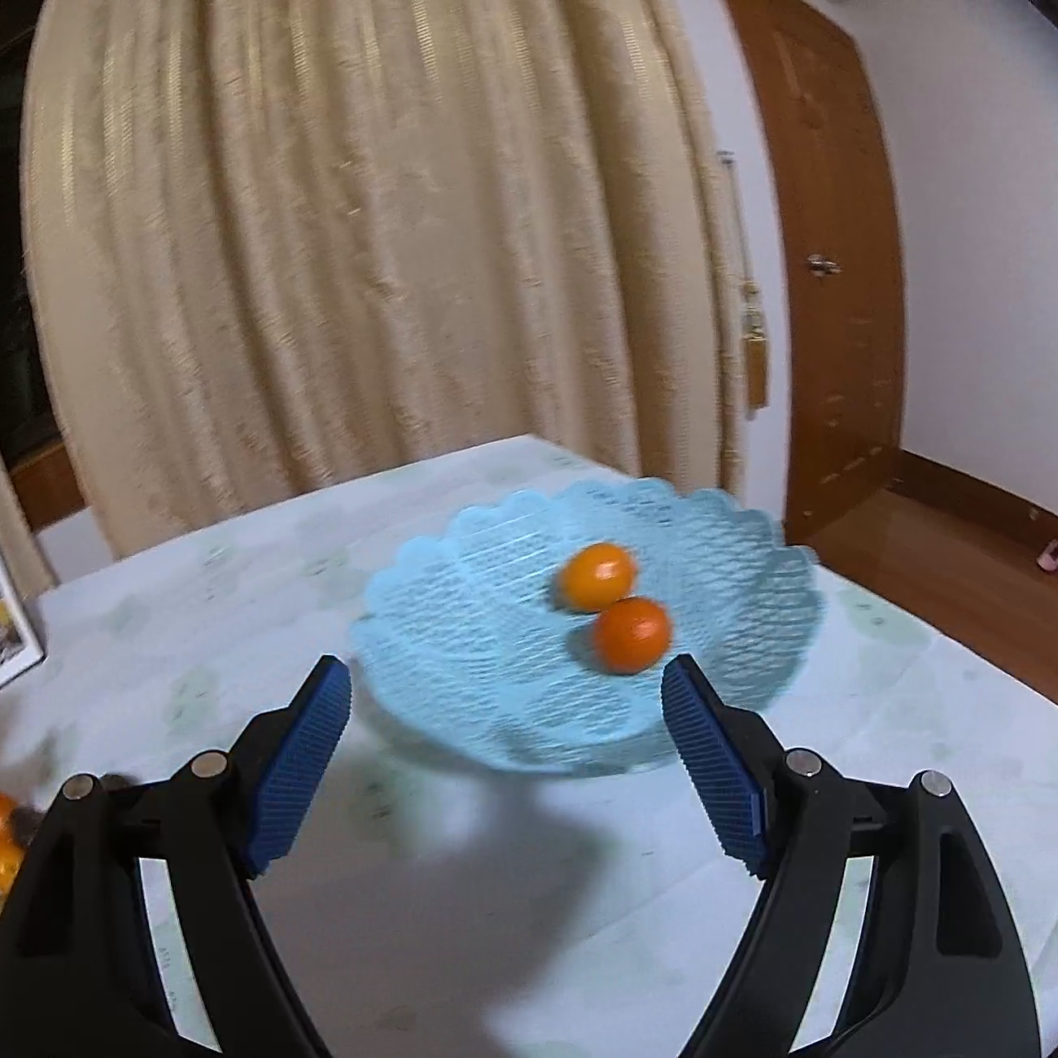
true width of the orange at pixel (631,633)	4 cm
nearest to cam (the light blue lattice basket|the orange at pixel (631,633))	the orange
